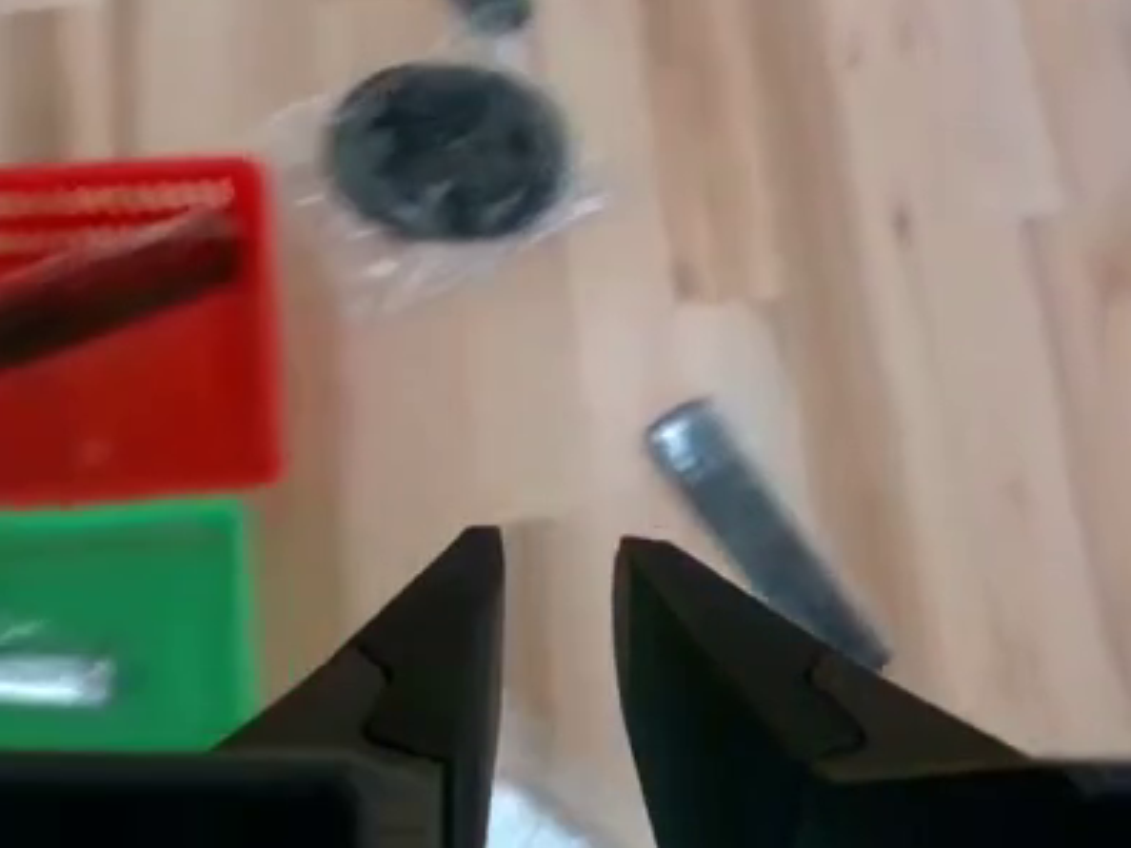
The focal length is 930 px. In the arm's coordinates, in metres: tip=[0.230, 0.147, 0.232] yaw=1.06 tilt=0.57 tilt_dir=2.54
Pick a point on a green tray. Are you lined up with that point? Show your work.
Green tray: pixel (112, 583)
Going straight down, the gripper lands at: (463, 588)
Offset right in the image ≈ -0.130 m
Offset up in the image ≈ 0.001 m
Image right, in the arm's axes = (cos(yaw), sin(yaw)) = (cos(1.06), sin(1.06)) = (0.489, 0.872)
Image up, in the arm's axes = (-sin(yaw), cos(yaw)) = (-0.872, 0.489)
Move = offset right * image right + offset up * image up = -0.130 * (0.489, 0.872) + 0.001 * (-0.872, 0.489) = (-0.064, -0.113) m
Goal = tip + move = (0.230, 0.147) + (-0.064, -0.113) = (0.166, 0.034) m
Distance to move = sqrt((-0.064)^2 + (-0.113)^2) = 0.130 m
Lined up (within 0.02 m)? 0.130 >= 0.02, so no
